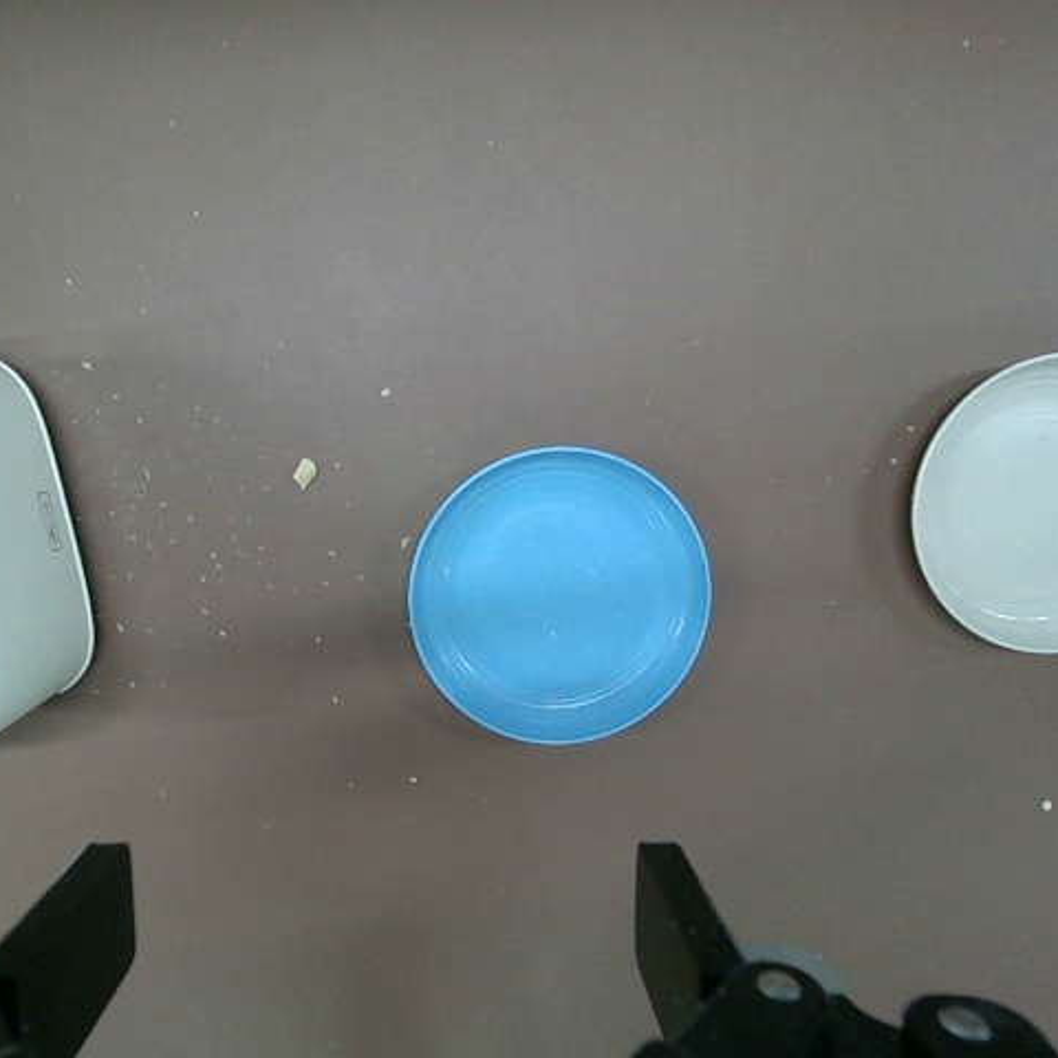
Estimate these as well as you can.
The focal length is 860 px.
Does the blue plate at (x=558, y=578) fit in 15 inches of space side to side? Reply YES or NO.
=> YES
